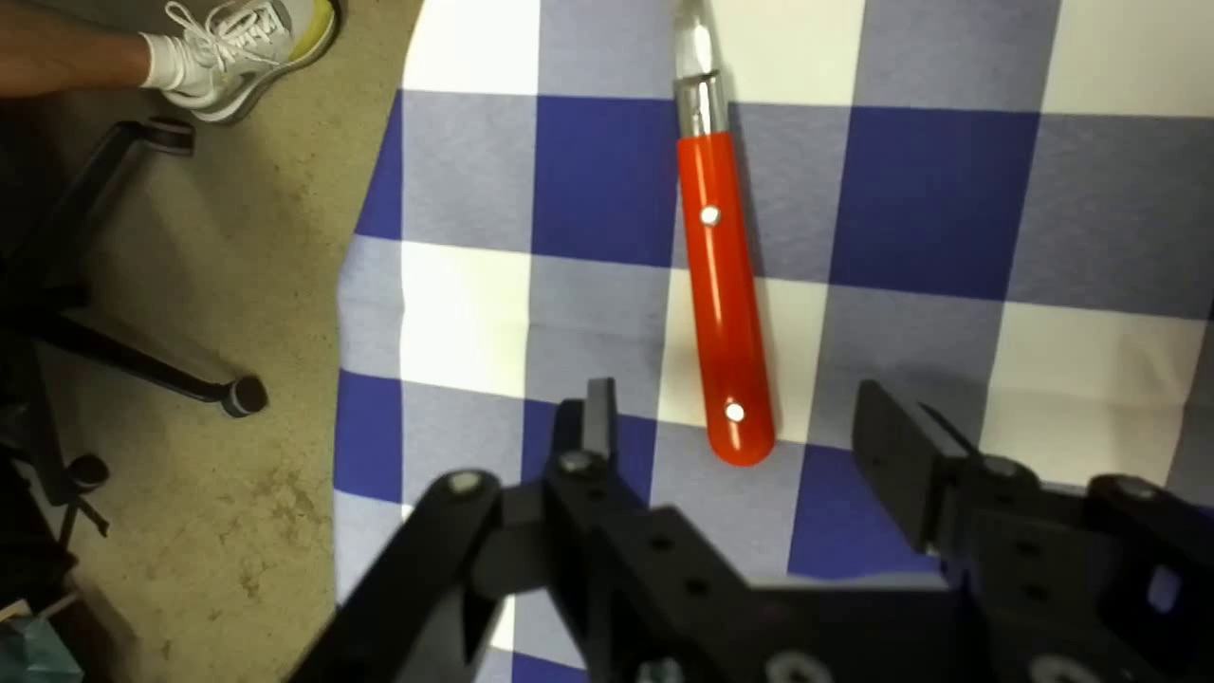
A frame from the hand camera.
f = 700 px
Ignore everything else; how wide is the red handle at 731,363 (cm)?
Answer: 1.5 cm
